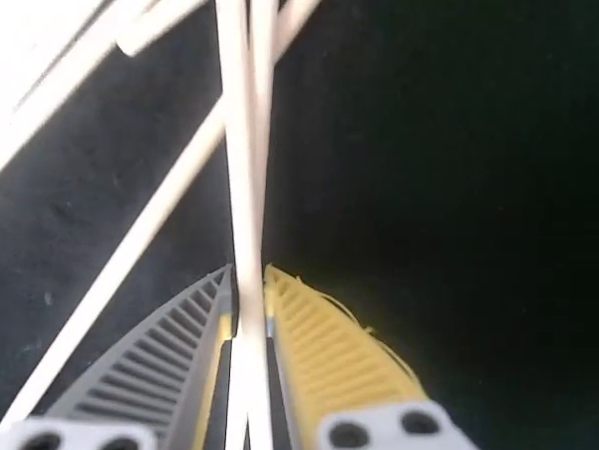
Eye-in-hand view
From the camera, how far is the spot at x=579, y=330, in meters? Estimated at 0.13 m.
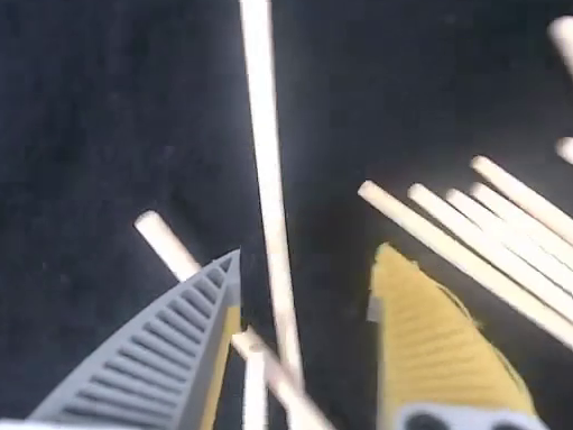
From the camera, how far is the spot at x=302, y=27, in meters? Estimated at 0.11 m.
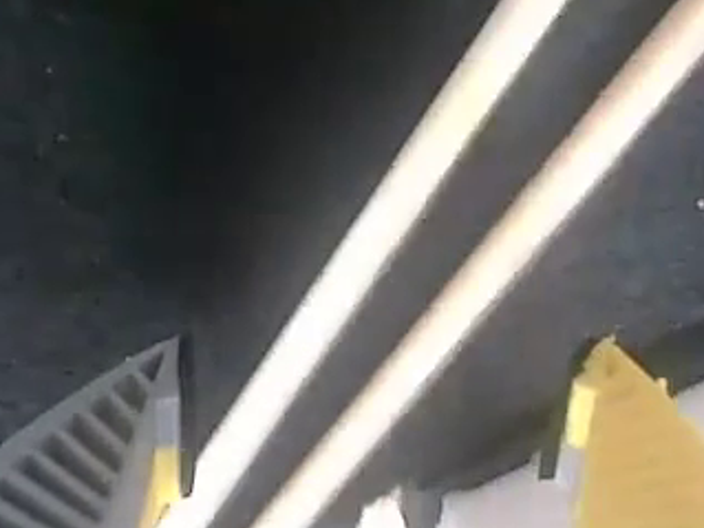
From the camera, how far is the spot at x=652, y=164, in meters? Estimated at 0.14 m.
